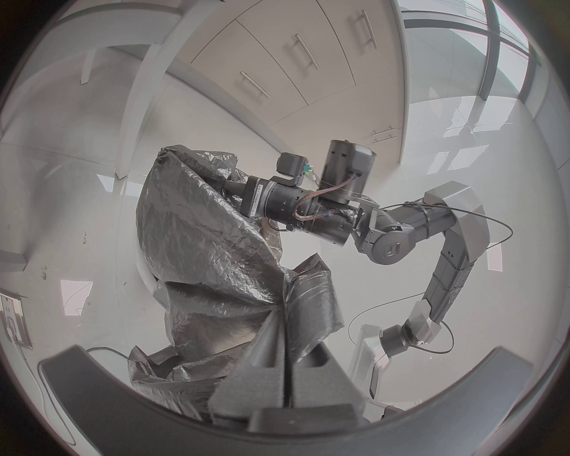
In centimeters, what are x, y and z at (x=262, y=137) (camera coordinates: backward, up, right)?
(-82.5, 54.0, -13.3)

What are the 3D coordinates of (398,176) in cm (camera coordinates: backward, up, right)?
(-98.6, 40.4, 87.4)

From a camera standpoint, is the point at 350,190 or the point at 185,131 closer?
the point at 350,190

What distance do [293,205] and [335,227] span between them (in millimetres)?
59

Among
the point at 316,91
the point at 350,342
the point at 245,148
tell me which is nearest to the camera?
the point at 316,91

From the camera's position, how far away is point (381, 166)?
1.056 meters

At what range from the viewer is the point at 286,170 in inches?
7.75

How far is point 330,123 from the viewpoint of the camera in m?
0.669

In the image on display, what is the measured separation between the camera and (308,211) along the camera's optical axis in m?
0.186

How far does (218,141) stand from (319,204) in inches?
22.95

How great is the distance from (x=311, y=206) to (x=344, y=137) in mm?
823

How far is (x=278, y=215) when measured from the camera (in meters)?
0.196

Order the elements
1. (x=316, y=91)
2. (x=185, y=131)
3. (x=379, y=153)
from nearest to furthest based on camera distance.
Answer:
(x=185, y=131) < (x=316, y=91) < (x=379, y=153)

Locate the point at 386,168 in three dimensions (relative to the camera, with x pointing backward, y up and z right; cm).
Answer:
(-104.4, 47.7, 80.3)

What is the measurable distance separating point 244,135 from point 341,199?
733mm

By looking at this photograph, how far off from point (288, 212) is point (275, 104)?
0.634 m

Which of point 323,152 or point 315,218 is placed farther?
point 323,152

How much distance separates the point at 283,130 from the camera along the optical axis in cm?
71.7

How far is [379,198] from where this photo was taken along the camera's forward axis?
3.485ft

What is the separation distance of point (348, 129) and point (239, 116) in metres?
0.579

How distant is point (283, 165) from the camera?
196 millimetres

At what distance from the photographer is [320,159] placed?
988 mm
